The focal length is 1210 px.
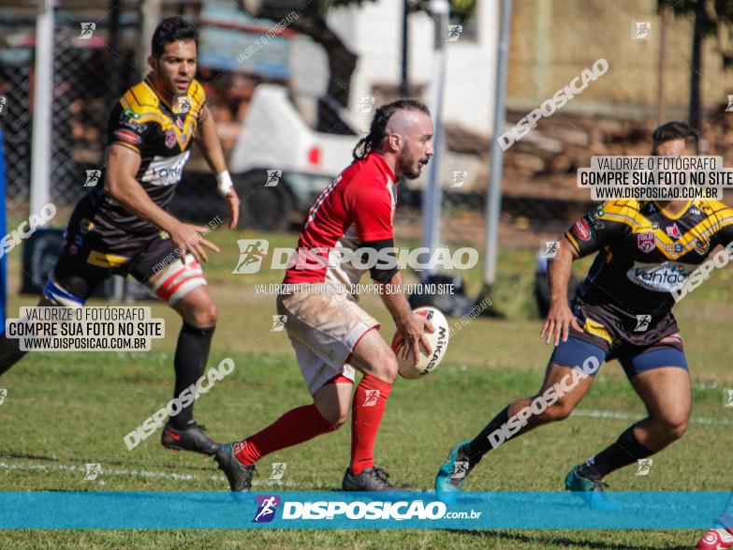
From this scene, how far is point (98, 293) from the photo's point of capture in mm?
12788

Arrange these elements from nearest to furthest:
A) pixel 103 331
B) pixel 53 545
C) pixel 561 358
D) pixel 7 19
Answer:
1. pixel 53 545
2. pixel 561 358
3. pixel 103 331
4. pixel 7 19

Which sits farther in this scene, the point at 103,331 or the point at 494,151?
the point at 494,151

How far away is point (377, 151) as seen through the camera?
18.7 feet

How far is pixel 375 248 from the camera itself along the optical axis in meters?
5.49

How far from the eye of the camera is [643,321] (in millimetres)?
5993

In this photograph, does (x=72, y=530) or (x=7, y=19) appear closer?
(x=72, y=530)

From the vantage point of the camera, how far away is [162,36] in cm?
643

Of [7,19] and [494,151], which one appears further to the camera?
[7,19]

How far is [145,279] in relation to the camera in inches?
263

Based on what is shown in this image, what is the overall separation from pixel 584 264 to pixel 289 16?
459 centimetres

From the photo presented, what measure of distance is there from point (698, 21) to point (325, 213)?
32.5 feet

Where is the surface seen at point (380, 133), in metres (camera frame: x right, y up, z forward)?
(0.07, 0.66, 5.70)

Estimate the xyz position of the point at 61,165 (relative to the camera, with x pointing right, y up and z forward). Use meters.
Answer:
(-4.39, 1.58, 17.47)

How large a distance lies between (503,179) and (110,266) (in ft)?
52.2

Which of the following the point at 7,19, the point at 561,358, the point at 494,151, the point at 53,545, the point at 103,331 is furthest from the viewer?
the point at 7,19

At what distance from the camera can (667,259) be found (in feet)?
19.2

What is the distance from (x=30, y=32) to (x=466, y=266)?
12031 millimetres

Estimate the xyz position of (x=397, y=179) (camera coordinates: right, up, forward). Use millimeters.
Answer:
(145, 449, 5711)

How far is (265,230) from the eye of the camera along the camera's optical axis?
16.2 metres

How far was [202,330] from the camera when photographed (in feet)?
21.6

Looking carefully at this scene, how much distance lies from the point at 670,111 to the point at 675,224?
20669 millimetres

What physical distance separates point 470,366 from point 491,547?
17.8 ft
